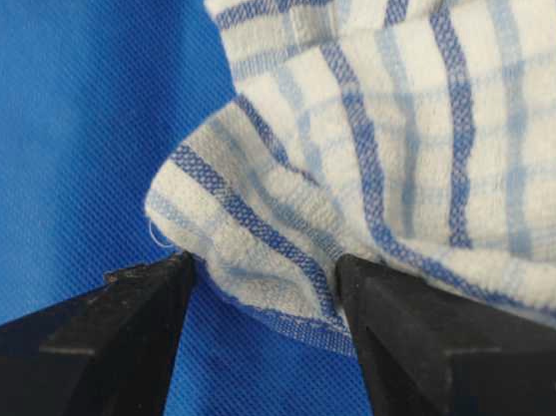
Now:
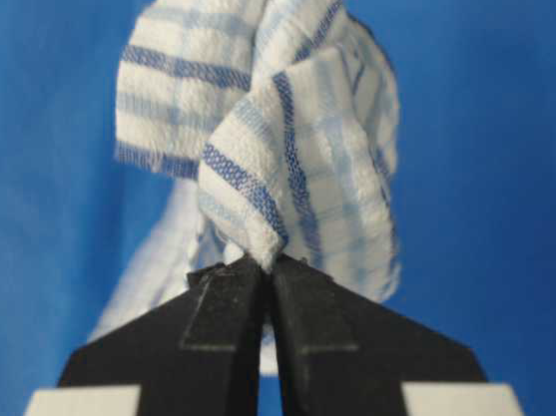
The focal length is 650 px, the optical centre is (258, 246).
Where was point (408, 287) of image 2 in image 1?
out of view
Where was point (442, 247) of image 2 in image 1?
out of view
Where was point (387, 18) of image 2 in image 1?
out of view
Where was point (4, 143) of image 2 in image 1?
out of view
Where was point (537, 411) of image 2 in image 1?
out of view
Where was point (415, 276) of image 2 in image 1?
out of view
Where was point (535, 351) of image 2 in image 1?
out of view
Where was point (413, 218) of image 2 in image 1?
out of view
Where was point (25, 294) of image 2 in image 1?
out of view
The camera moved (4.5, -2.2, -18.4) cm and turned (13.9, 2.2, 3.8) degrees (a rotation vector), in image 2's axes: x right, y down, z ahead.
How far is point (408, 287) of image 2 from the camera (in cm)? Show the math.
Same point in image 1: out of view, so can't triangulate
Estimated depth ≈ 35.6 cm
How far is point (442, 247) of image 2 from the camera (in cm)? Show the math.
Same point in image 1: out of view, so can't triangulate
Estimated depth ≈ 36.2 cm
